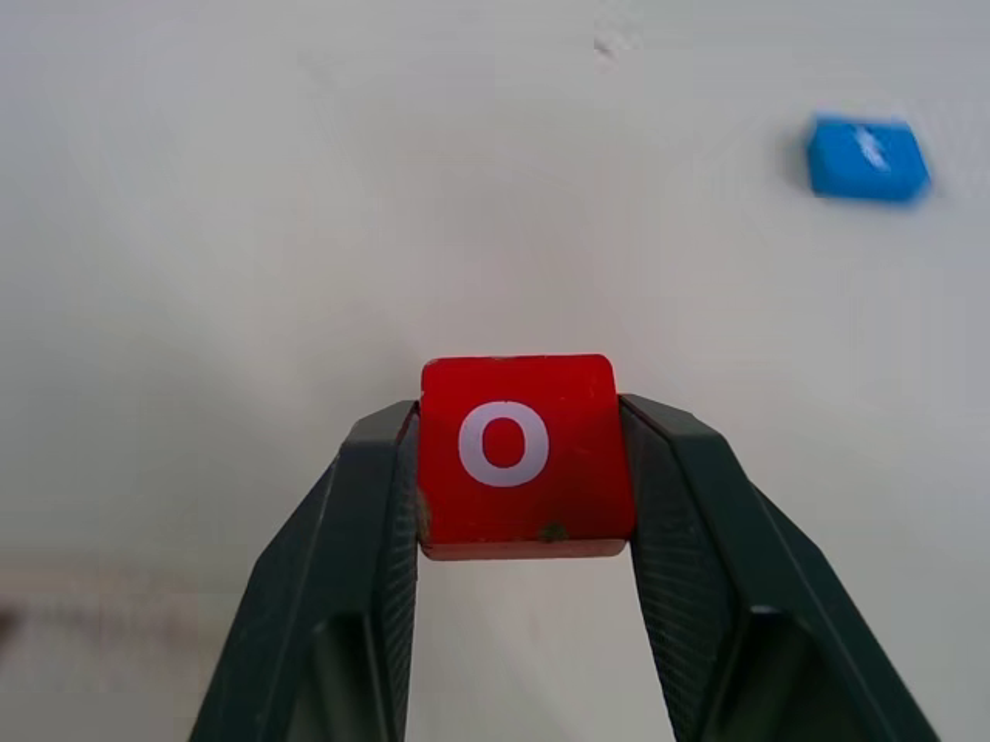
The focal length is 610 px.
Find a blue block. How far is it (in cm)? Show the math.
Location: (857, 158)
Endpoints: (809, 155), (924, 163)
Size in the image = √((924 - 809)² + (163 - 155)²) = 115 px
Physical size ≈ 3.3 cm
Distance from the camera = focal length · physical size / size in the image = 610 · 3.3 / 115 = 17.5 cm
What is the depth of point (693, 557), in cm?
6.5
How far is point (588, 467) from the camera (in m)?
0.093
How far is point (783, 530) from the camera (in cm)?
6.4
